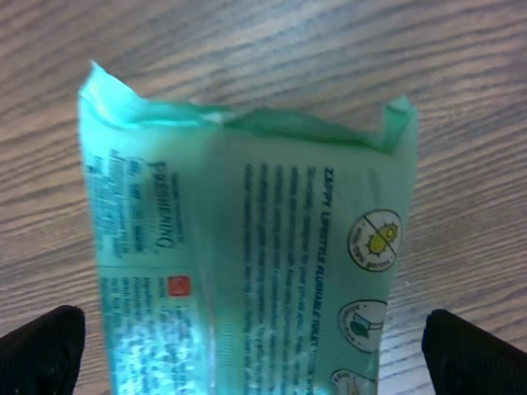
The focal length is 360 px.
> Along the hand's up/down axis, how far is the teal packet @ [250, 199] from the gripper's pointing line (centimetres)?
4.1 up
